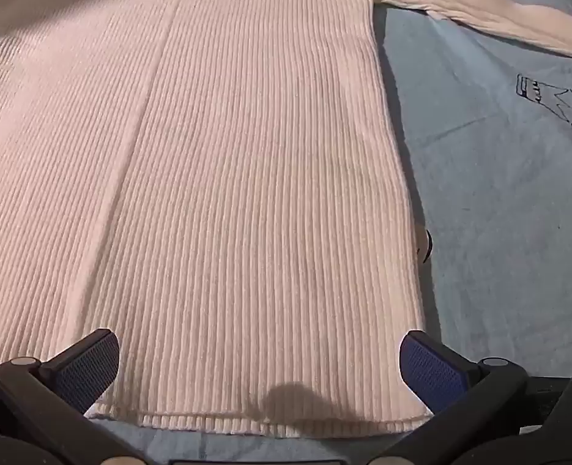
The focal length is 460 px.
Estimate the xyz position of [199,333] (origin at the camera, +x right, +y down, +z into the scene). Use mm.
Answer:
(-40, 47, 208)

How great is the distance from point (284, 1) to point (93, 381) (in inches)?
14.15

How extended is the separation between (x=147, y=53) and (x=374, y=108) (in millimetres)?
180

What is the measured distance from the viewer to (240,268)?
227 millimetres

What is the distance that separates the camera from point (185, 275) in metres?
0.22

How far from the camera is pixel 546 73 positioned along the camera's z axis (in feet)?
1.06

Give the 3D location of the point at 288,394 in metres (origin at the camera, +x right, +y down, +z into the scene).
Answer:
(0.002, 0.071, 0.194)

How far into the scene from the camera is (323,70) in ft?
1.02

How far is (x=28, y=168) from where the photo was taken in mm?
265

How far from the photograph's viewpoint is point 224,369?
0.20m

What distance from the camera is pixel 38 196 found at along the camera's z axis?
0.25m

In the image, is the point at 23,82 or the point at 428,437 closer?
the point at 428,437

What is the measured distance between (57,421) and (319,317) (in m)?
0.16

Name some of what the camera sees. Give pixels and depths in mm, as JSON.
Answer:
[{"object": "white ribbed sweater", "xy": [178, 181], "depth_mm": 256}, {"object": "blue bedsheet", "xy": [558, 212], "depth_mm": 254}]

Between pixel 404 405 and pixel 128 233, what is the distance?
165 mm

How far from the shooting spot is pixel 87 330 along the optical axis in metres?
0.20

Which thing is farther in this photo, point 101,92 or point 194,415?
point 101,92

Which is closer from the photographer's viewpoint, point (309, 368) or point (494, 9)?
point (309, 368)
